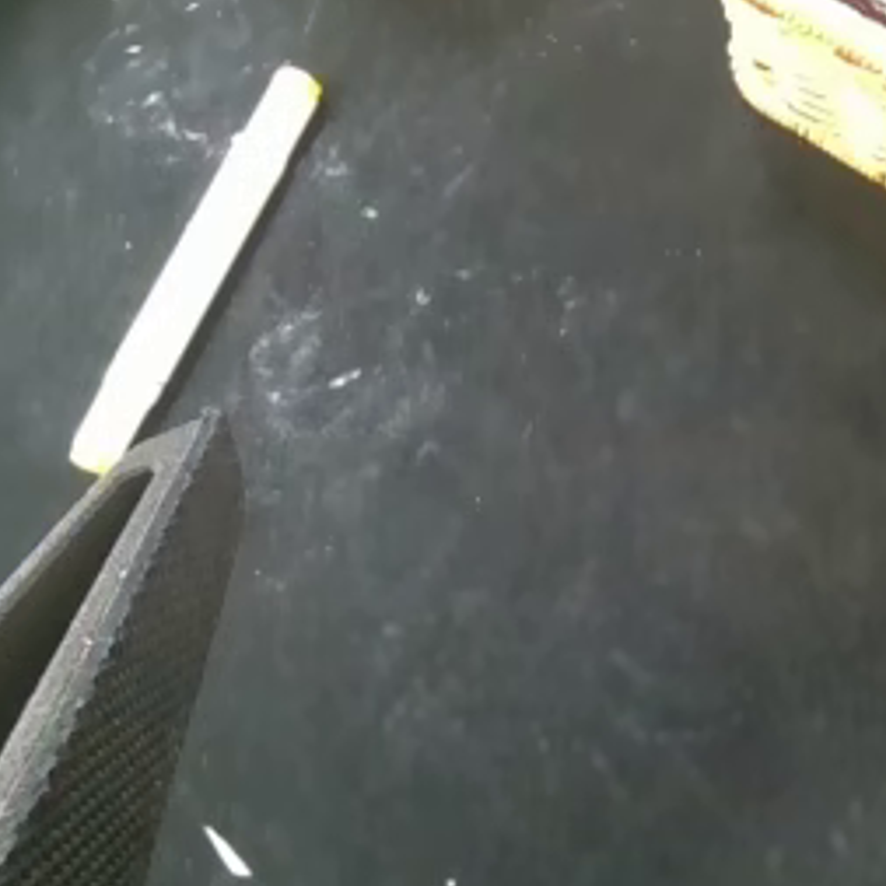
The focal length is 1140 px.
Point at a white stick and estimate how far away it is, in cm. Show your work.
Location: (260, 155)
Edges: (87, 466), (305, 74)
Size in the image = sqrt((305 - 87)**2 + (466 - 74)**2) = 449 px
Physical size ~ 15.5 cm
Distance from the camera = focal length * physical size / size in the image = 1140 * 15.5 / 449 = 39.4 cm
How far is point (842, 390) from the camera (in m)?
0.307
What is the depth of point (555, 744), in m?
0.313
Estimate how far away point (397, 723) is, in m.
0.331
